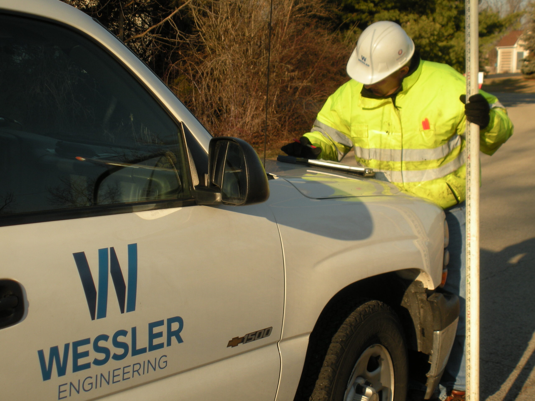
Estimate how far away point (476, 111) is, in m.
3.567
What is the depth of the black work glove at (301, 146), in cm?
400.0
